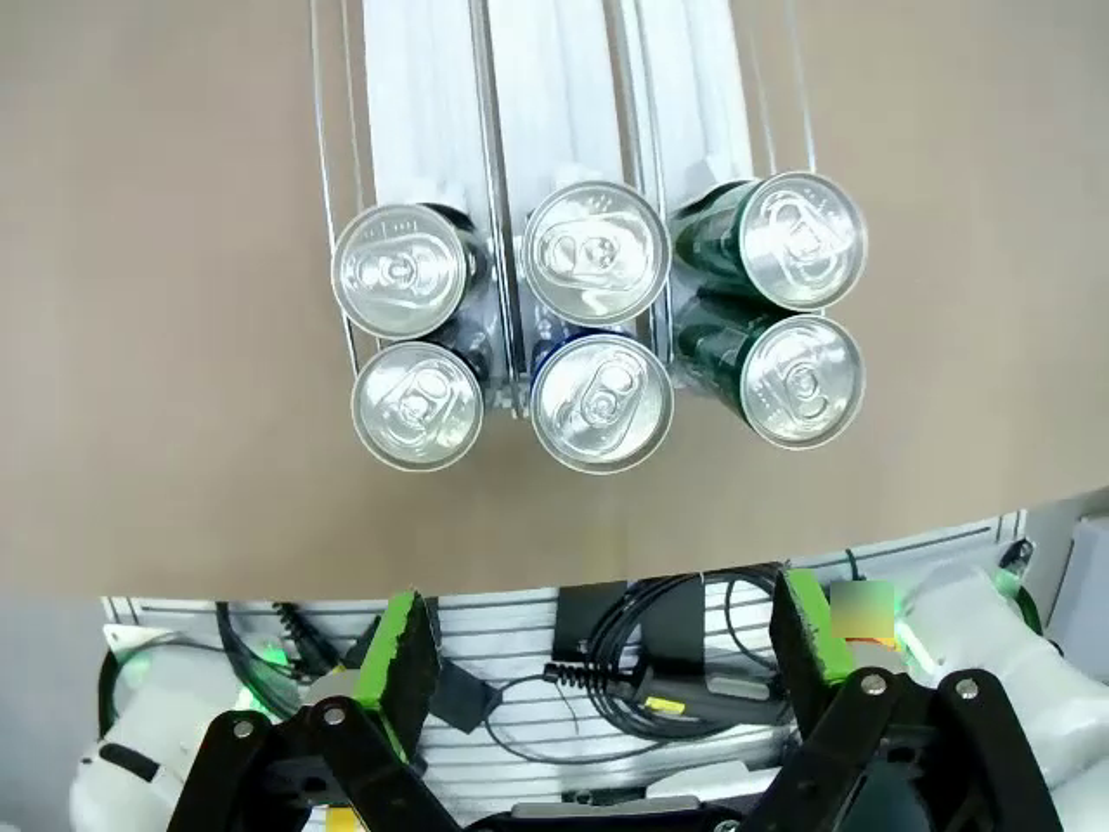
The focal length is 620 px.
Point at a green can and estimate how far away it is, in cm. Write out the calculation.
Pixel: (787, 371)
Opposite edges: (752, 429), (780, 311)
Span in pixels = √((780 - 752)² + (429 - 311)²) = 121 px
Real span ≈ 4.5 cm
Depth = focal length · real span / span in pixels = 620 · 4.5 / 121 = 23.1 cm
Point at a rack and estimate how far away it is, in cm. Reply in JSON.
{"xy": [468, 104], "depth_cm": 31.0}
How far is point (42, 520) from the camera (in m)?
0.374
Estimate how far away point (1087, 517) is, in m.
1.448
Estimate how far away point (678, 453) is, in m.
0.382
